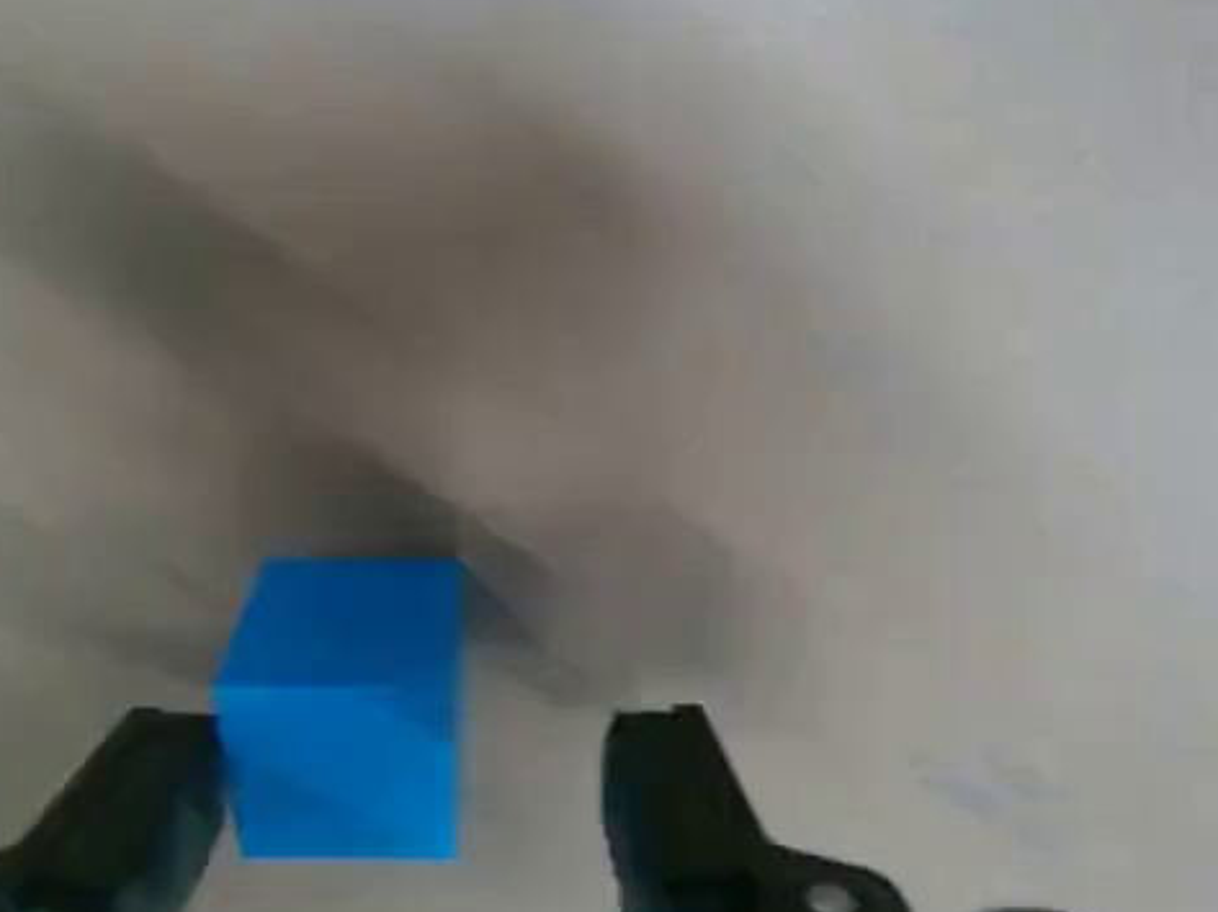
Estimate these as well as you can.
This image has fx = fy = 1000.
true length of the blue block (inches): 1.9
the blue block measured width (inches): 1.3
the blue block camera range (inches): 5.2
